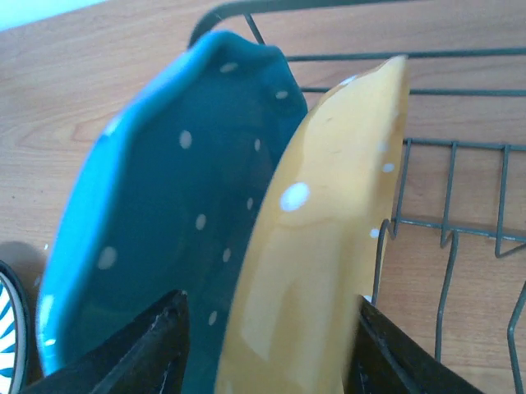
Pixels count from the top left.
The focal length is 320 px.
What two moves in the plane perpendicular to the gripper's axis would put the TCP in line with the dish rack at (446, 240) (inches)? right: 4.7 / down: 2.0
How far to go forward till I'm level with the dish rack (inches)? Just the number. 4.2
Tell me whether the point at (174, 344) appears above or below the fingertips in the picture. below
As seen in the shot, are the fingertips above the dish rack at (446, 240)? no
